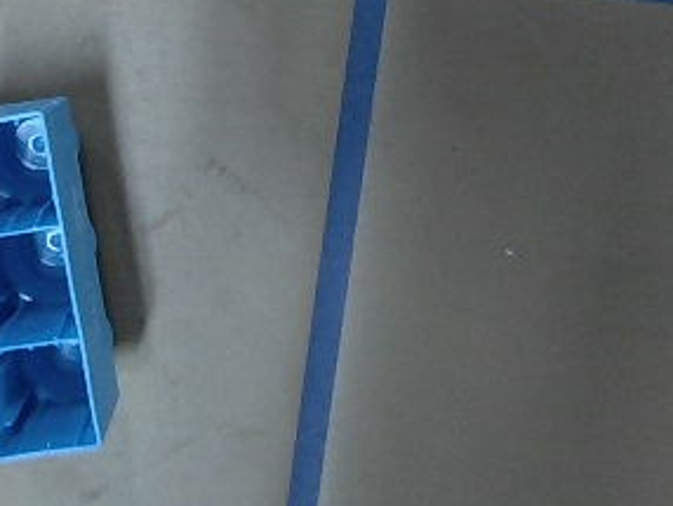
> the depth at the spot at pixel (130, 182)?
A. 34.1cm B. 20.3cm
A
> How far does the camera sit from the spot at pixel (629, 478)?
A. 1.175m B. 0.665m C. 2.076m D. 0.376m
D
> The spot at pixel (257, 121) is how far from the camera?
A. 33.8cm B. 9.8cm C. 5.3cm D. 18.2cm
A
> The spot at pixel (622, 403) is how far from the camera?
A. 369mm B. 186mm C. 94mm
A
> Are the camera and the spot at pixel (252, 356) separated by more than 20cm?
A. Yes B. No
A
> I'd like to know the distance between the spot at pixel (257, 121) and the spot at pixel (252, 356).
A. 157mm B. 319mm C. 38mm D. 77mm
D
